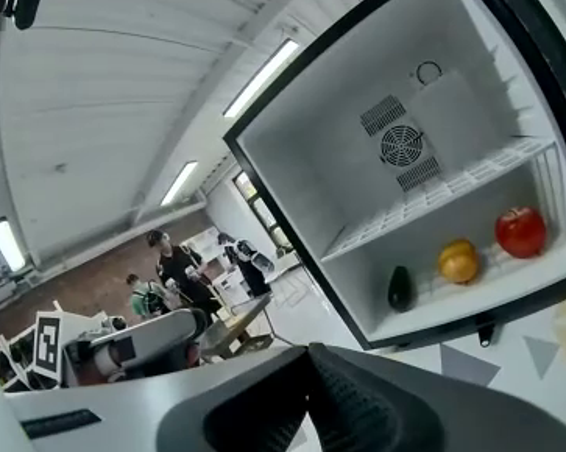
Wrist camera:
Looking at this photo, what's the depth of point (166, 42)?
about 1.62 m
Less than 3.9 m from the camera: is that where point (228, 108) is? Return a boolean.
true
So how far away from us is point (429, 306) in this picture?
about 0.34 m
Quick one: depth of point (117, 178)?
about 2.94 m
